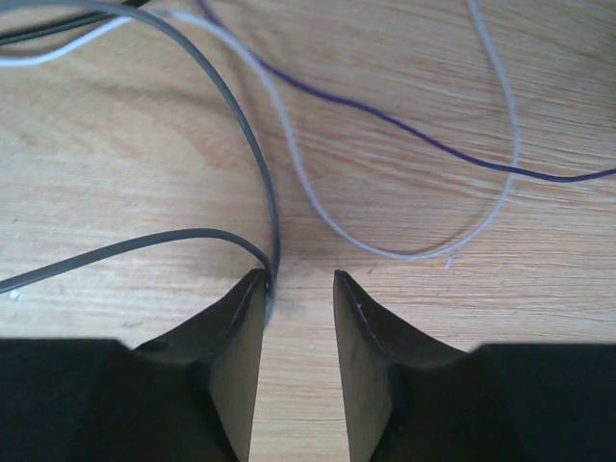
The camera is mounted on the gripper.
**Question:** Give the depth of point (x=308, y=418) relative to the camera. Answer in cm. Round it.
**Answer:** around 19 cm

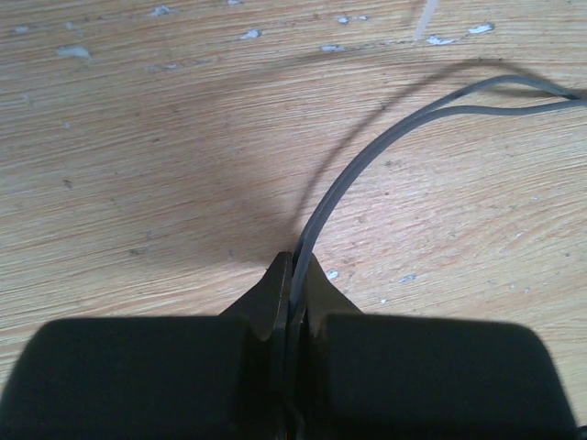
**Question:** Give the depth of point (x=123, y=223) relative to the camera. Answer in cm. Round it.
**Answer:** around 13 cm

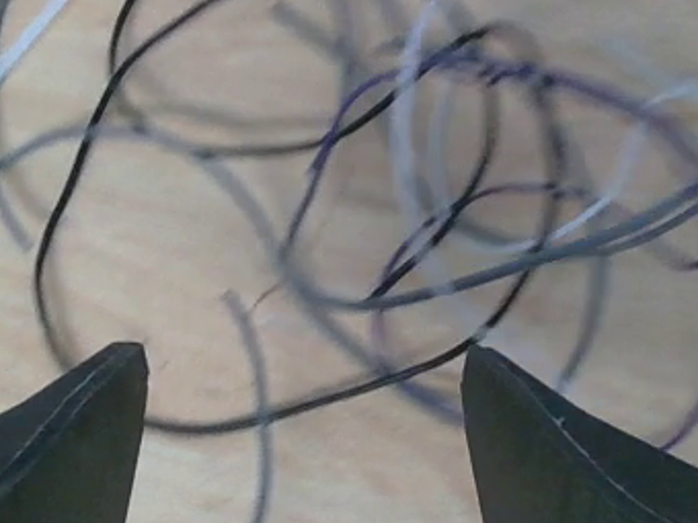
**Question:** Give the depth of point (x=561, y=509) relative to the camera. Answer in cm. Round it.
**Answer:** around 10 cm

